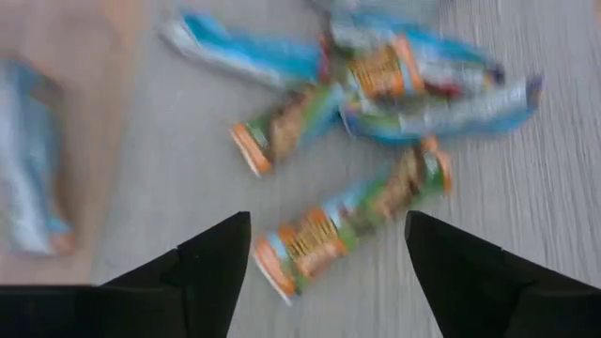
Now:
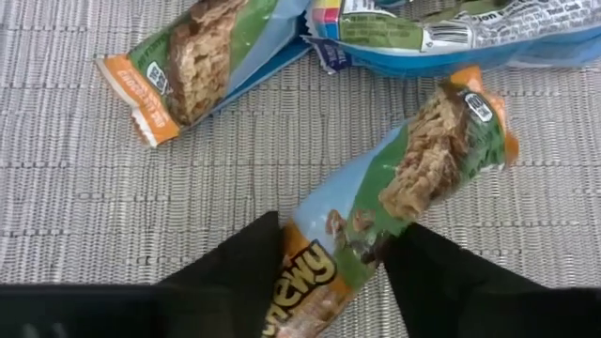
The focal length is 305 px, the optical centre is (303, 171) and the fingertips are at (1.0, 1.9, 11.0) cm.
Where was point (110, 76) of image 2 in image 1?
[236, 134]
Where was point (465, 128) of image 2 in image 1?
[422, 175]
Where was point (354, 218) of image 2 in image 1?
[355, 213]
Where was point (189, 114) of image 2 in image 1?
[276, 157]
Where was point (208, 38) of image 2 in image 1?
[289, 118]
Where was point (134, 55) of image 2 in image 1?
[248, 125]
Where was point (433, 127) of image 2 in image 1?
[403, 171]
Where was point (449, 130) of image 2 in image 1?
[411, 174]
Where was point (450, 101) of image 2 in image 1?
[414, 158]
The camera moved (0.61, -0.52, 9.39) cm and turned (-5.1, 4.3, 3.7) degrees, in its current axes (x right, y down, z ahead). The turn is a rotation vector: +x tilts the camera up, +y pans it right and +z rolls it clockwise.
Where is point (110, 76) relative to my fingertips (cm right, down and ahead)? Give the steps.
In image 1: (236, 134)
Lens distortion: small
With the camera's turn undone = (236, 134) rotated by (5.1, -4.3, -3.7) degrees = (207, 110)
Parallax in x = 207 - 110 = 97 px
Pixels from centre = 207 - 303 = -96 px
Depth = (focal length · move right - pixels from centre · move ahead) / parallax = (305 · 0.61 - (-96) · 9.39) / 97 = (186.05 - (-901.44)) / 97 = 1087.49 / 97 = 11.2 cm
Right of the camera ≈ -7.2 cm
Down from the camera ≈ -3.6 cm
Offset = (right, down, depth) - fingertips = (-7.2, -3.6, 11.2) - (1.0, 1.9, 11.0) = (-8.2, -5.5, 0.2) cm
Would closing now pinch that exact spot? no
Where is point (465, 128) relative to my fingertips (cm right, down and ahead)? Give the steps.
In image 1: (422, 175)
Lens distortion: small
With the camera's turn undone = (422, 175) rotated by (5.1, -4.3, -3.7) degrees = (396, 141)
Parallax in x = 396 - 465 = -69 px
Pixels from centre = 396 - 303 = 93 px
Depth = (focal length · move right - pixels from centre · move ahead) / parallax = (305 · 0.61 - 93 · 9.39) / (-69) = (186.05 - 873.27) / (-69) = -687.22 / (-69) = 10.0 cm
Right of the camera = (x - centre x) · depth / focal length = (465 - 303) · 10.0 / 305 = 5.3 cm
Down from the camera = (y - centre y) · depth / focal length = (128 - 171) · 10.0 / 305 = -1.4 cm
Offset = (right, down, depth) - fingertips = (5.3, -1.4, 10.0) - (1.0, 1.9, 11.0) = (4.3, -3.3, -1.0) cm
Would closing now pinch that exact spot? no
